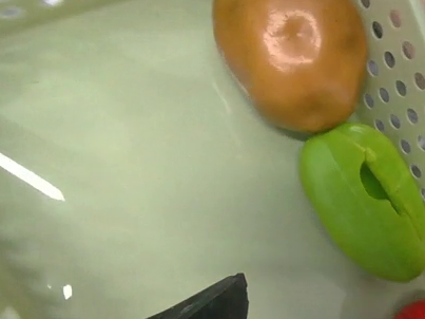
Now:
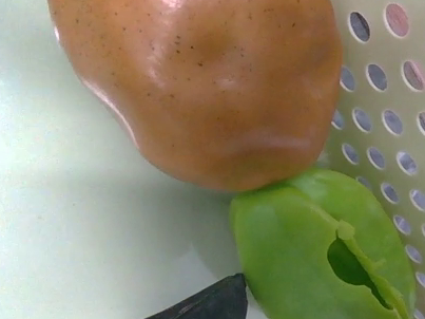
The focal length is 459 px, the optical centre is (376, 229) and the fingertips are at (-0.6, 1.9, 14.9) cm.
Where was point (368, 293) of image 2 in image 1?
[389, 205]
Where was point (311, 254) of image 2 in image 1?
[349, 173]
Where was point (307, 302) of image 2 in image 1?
[348, 213]
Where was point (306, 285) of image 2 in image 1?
[346, 200]
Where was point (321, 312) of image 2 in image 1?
[357, 222]
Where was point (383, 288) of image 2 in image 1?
[399, 203]
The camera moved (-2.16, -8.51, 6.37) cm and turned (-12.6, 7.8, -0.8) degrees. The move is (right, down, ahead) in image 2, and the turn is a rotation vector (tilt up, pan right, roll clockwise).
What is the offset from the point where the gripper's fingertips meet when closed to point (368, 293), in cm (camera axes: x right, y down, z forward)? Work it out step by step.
Match in image 1: (389, 205)
Lens distortion: small
Corrected for the turn = (389, 205) rotated by (12.6, -7.8, 0.8) degrees = (326, 100)
Shift in y = 100 - 293 = -193 px
Pixels from centre = 100 - 229 = -129 px
Depth = (focal length · move down - pixels from centre · move ahead) / shift = (459 · (-8.51) - (-129) · 6.37) / (-193) = (-3906.09 - (-821.73)) / (-193) = -3084.36 / (-193) = 16.0 cm
Right of the camera = (x - centre x) · depth / focal length = (368 - 376) · 16.0 / 459 = -0.3 cm
Down from the camera = (y - centre y) · depth / focal length = (293 - 229) · 16.0 / 459 = 2.2 cm
From the fingertips = (right, down, depth) - fingertips = (-0.3, 2.2, 16.0) - (-0.6, 1.9, 14.9) = (0.3, 0.3, 1.1) cm
Between the fingers? maybe
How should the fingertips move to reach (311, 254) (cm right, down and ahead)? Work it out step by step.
Match in image 1: (349, 173)
Lens distortion: small
Corrected for the turn = (349, 173) rotated by (12.6, -7.8, 0.8) degrees = (284, 63)
Shift in y = 63 - 254 = -191 px
Pixels from centre = 63 - 229 = -166 px
Depth = (focal length · move down - pixels from centre · move ahead) / shift = (459 · (-8.51) - (-166) · 6.37) / (-191) = (-3906.09 - (-1057.42)) / (-191) = -2848.67 / (-191) = 14.9 cm
Right of the camera = (x - centre x) · depth / focal length = (311 - 376) · 14.9 / 459 = -2.1 cm
Down from the camera = (y - centre y) · depth / focal length = (254 - 229) · 14.9 / 459 = 0.8 cm
From the fingertips = (right, down, depth) - fingertips = (-2.1, 0.8, 14.9) - (-0.6, 1.9, 14.9) = (-1.5, -1.1, 0.0) cm
Between the fingers? maybe
